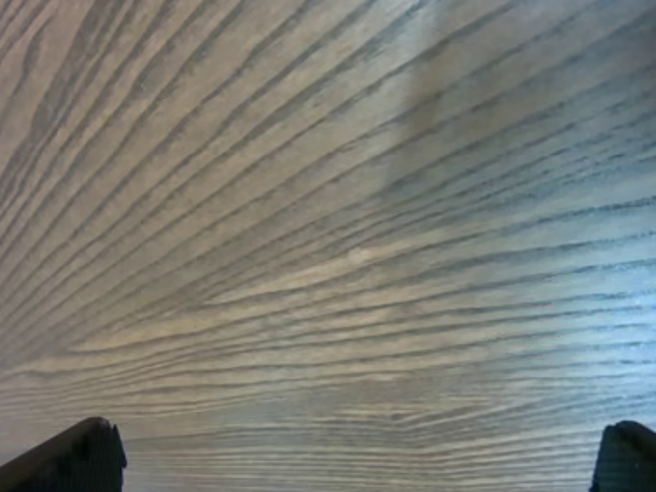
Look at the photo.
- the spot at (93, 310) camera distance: 0.297 meters
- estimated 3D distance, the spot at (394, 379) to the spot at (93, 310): 0.168 meters
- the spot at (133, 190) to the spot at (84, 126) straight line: 0.030 meters
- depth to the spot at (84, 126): 0.222 meters
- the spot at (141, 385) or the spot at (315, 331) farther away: The spot at (141, 385)
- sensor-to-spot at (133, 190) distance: 0.230 meters
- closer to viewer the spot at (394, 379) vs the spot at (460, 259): The spot at (460, 259)
